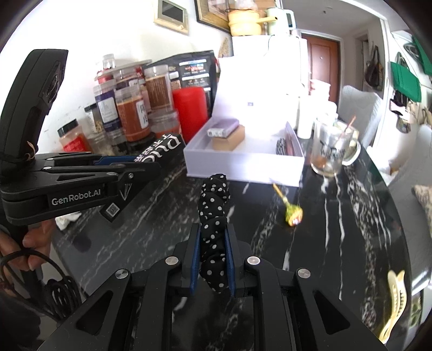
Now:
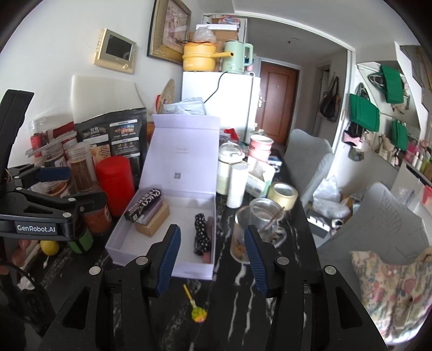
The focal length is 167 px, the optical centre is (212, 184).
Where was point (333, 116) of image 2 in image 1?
[378, 85]
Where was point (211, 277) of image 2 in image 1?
[297, 184]
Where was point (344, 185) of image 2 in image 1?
[393, 158]
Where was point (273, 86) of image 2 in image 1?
[317, 58]
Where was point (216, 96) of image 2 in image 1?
[268, 56]
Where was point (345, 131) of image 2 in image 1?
[391, 100]
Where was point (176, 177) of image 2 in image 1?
[249, 105]
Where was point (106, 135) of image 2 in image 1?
[176, 73]
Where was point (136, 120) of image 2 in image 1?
[205, 60]
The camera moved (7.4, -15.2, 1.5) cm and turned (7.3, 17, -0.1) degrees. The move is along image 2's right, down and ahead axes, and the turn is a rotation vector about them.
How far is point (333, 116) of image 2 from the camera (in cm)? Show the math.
Same point in image 1: (378, 85)
Lens distortion: too large to triangulate
Depth: about 153.4 cm
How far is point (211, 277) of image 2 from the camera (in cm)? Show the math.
Same point in image 1: (297, 184)
Lens distortion: too large to triangulate
Depth: about 29.8 cm
